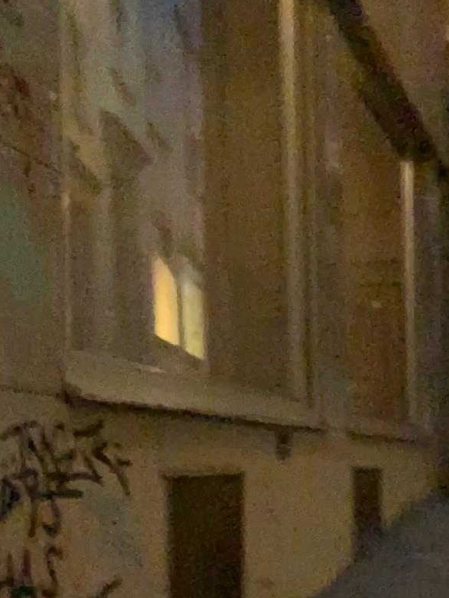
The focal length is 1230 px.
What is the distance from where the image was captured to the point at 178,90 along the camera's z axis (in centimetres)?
379

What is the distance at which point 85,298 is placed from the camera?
2.37m

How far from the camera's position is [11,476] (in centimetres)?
202

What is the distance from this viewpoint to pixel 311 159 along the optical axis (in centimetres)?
437

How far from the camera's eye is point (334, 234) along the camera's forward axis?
4443 millimetres

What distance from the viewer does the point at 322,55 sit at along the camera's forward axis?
4509 mm

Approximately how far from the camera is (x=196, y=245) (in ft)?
12.6

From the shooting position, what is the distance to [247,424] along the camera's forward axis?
10.8ft

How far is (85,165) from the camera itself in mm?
2395
